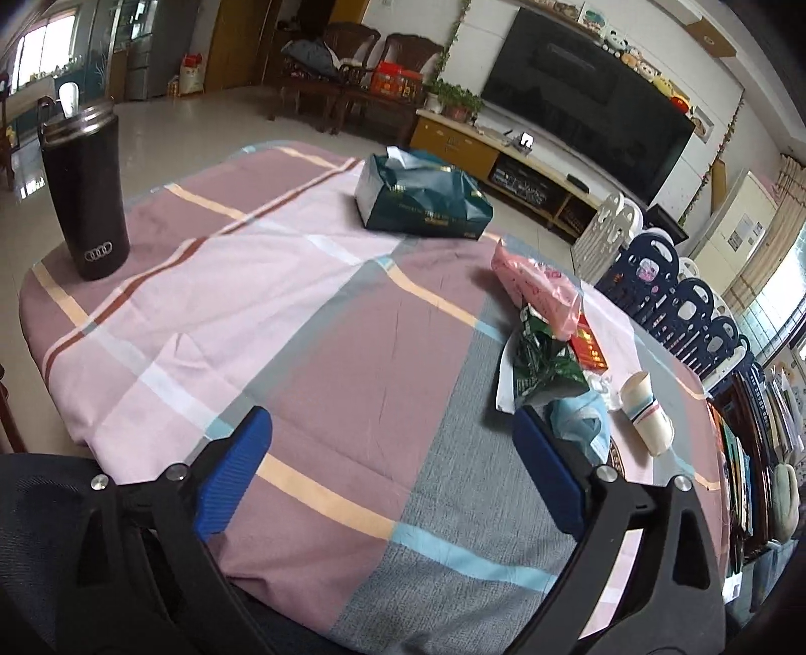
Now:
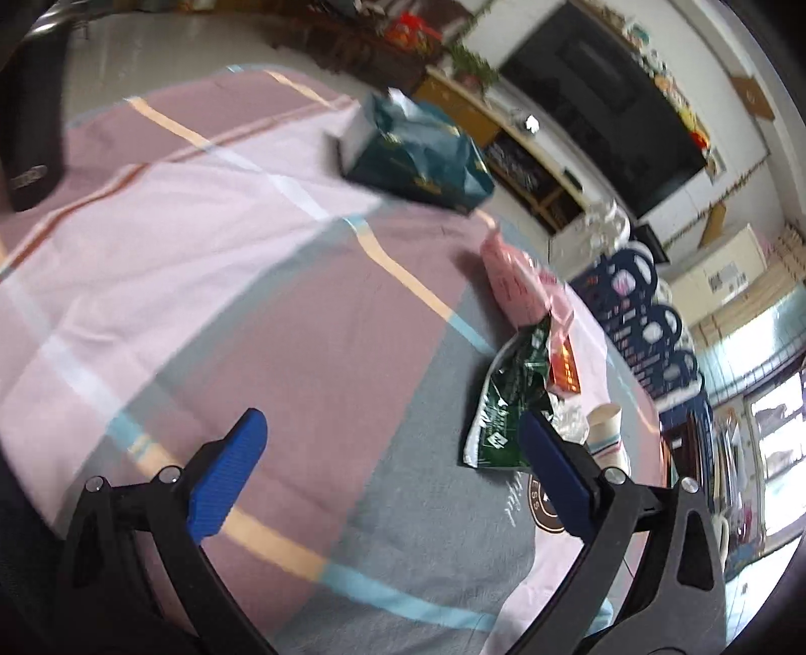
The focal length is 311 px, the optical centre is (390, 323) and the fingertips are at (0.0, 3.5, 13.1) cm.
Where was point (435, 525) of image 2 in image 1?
[490, 491]
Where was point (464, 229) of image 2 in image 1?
[475, 251]
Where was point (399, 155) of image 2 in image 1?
[406, 201]
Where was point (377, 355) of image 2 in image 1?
[419, 359]
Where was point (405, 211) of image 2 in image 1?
[421, 246]
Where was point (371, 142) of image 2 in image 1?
[380, 194]
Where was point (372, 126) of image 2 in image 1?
[378, 180]
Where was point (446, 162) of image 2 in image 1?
[446, 198]
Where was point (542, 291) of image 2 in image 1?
[549, 285]
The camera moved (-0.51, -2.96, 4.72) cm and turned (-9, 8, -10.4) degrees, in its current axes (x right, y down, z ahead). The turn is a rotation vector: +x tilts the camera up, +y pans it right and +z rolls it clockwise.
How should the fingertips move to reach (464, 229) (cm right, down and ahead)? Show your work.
In image 1: (475, 251)
Lens distortion: too large to triangulate
Depth by eye ≈ 32.0 cm
Right of the camera ≈ 8.1 cm
Down from the camera ≈ -10.3 cm
Offset = (right, down, depth) - fingertips = (8.1, -10.3, 32.0) - (0.0, 3.5, 13.1) = (8.1, -13.8, 18.9) cm
Between the fingers? no
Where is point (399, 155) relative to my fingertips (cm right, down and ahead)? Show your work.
In image 1: (406, 201)
Lens distortion: too large to triangulate
Depth by eye ≈ 24.7 cm
Right of the camera ≈ 0.8 cm
Down from the camera ≈ -14.9 cm
Offset = (right, down, depth) - fingertips = (0.8, -14.9, 24.7) - (0.0, 3.5, 13.1) = (0.8, -18.4, 11.6) cm
Between the fingers? no
